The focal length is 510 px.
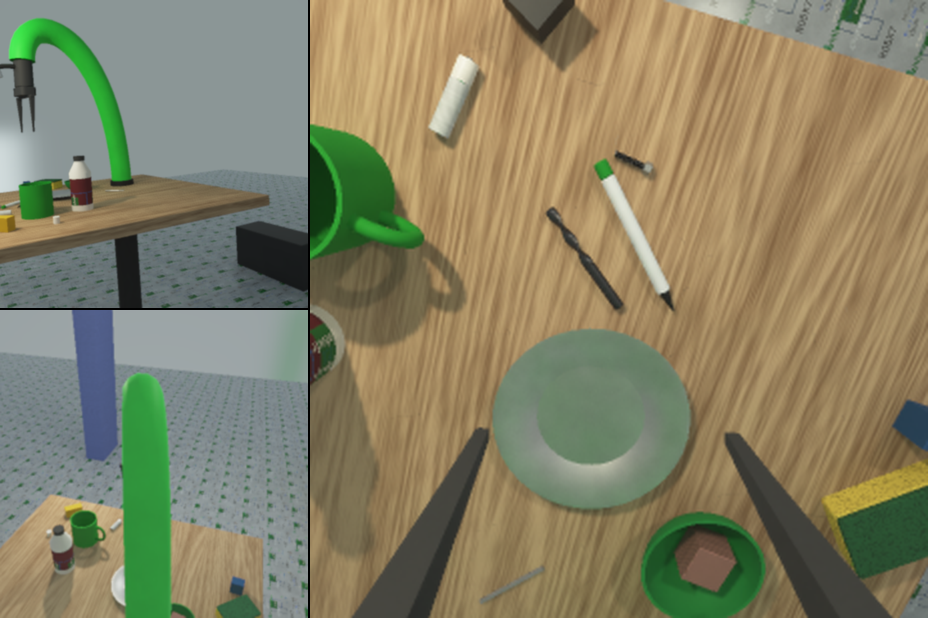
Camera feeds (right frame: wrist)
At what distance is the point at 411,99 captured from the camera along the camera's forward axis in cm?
33.7

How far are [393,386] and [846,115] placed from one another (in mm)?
381

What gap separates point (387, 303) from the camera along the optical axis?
36.7 centimetres

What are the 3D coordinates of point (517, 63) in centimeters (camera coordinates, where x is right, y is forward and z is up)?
(-6.8, 33.7, 16.2)

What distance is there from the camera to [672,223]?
14.58 inches

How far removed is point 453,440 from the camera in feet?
1.302

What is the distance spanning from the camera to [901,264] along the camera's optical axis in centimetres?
39.1

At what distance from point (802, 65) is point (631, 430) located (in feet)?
0.929

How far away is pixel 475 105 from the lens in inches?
13.42

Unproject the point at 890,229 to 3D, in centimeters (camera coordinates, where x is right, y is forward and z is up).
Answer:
(19.2, 38.4, 5.5)

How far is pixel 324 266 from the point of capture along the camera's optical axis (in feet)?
1.171

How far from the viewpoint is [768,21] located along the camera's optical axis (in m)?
0.967

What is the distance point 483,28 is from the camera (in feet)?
1.086

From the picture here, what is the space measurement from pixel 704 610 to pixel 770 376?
0.204m

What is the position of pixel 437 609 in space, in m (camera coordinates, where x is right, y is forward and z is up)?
(-0.165, 0.434, -0.271)
